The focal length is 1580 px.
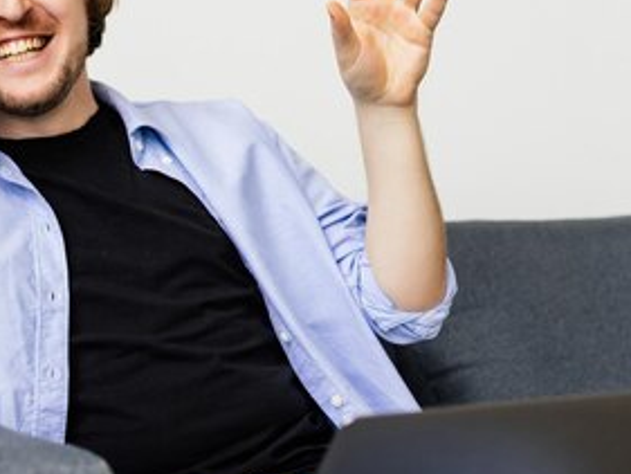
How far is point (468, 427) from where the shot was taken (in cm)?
112

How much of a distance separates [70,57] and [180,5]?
2.07 feet

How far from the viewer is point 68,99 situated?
5.88 ft

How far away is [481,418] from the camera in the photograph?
1.12m

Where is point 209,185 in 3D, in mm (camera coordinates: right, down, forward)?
(-119, -58, 1773)

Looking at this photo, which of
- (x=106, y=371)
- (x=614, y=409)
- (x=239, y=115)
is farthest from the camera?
(x=239, y=115)

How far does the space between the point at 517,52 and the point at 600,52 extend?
19cm

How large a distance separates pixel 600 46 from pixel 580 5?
0.27 feet

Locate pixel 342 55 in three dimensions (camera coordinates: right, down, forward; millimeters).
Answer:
(28, -190, 1654)

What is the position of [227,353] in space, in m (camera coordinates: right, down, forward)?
(-0.09, 0.12, 1.66)

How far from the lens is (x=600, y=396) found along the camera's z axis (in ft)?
3.84

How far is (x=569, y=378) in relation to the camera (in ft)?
7.10

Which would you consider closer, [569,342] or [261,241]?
[261,241]

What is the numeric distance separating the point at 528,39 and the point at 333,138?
0.44 metres

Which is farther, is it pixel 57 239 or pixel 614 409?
pixel 57 239

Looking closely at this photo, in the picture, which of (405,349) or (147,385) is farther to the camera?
(405,349)

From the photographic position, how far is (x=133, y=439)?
1.56 meters

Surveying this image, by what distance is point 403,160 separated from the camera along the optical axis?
171 centimetres

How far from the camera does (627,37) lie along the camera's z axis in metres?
2.83

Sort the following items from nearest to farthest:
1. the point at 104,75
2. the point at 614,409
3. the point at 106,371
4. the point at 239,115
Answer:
the point at 614,409 < the point at 106,371 < the point at 239,115 < the point at 104,75

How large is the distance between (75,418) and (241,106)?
502 millimetres

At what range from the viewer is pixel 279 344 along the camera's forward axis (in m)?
1.74

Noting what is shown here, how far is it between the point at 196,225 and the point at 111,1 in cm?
36
